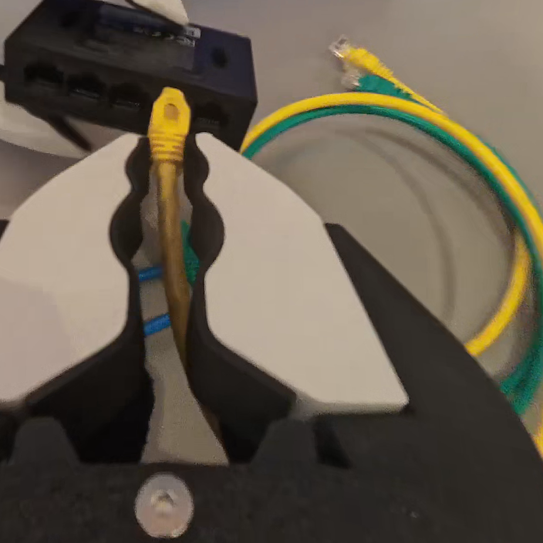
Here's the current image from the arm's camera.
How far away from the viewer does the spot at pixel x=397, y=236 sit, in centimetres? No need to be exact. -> I'd say 28 centimetres.
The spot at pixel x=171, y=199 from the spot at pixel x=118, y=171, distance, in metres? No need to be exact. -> 0.03 metres or so.
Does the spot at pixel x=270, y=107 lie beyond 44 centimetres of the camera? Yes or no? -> no
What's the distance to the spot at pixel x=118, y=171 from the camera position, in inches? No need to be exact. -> 4 inches.
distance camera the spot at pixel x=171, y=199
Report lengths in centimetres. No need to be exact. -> Roughly 13 centimetres.
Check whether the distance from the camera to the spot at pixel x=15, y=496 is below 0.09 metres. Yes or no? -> yes
